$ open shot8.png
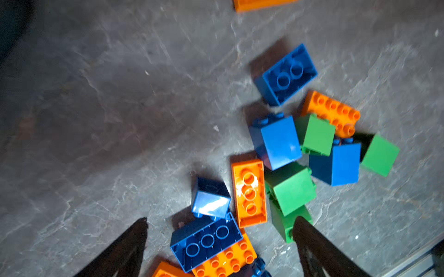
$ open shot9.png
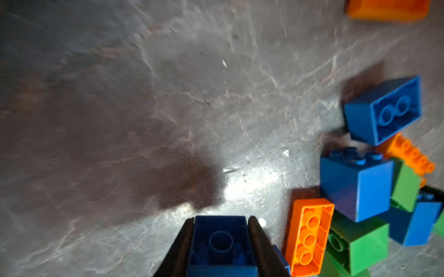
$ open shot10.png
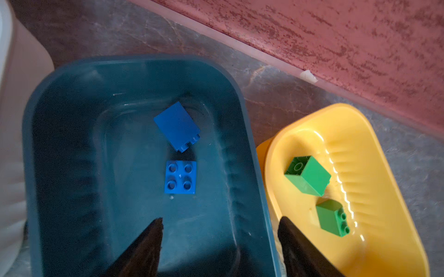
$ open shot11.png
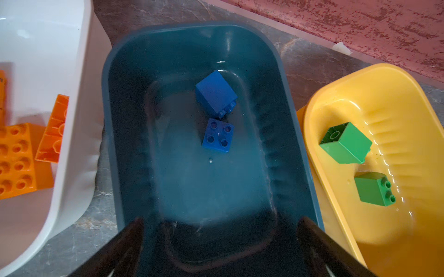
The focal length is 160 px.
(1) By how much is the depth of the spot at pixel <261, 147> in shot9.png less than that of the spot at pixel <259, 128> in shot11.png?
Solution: 8.4 cm.
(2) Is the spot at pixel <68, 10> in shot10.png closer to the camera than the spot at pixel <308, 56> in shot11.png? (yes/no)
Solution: Yes.
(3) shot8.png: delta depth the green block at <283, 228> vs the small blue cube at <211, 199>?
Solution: About 2.3 cm.
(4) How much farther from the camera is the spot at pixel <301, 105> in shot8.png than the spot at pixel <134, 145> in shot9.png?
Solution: 7.6 cm.
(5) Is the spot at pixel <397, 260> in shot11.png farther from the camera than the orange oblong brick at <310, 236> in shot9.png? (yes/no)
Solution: Yes.
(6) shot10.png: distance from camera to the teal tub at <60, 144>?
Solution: About 12.4 cm.
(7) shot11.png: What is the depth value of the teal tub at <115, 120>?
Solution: About 12.9 cm.
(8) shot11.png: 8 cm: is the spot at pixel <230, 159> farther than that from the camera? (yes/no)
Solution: Yes.
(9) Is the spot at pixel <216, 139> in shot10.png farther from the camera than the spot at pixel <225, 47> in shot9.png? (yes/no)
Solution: Yes.
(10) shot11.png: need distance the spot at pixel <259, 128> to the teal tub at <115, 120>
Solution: About 15.7 cm.
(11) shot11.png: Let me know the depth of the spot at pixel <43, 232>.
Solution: About 10.8 cm.
